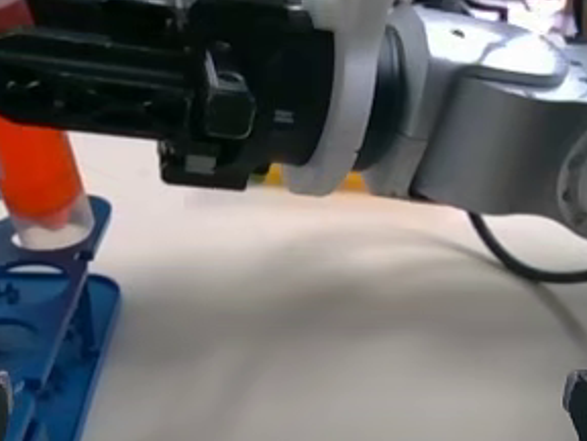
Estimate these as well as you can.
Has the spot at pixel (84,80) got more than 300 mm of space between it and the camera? no
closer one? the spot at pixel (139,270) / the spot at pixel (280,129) spot at pixel (280,129)
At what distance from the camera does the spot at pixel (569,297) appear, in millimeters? 334
